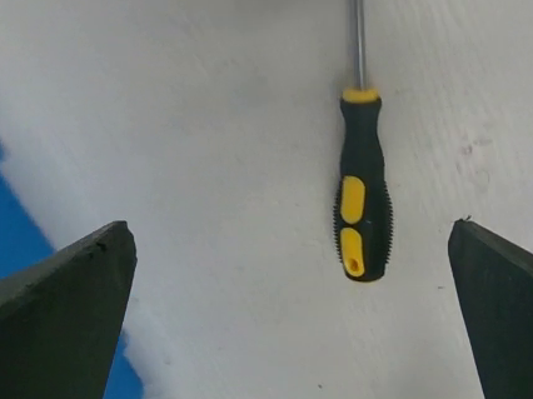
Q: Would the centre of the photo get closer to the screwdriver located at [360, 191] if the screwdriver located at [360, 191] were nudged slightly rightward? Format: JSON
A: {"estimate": "no"}
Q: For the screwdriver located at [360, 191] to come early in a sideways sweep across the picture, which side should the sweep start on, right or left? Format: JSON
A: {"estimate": "right"}
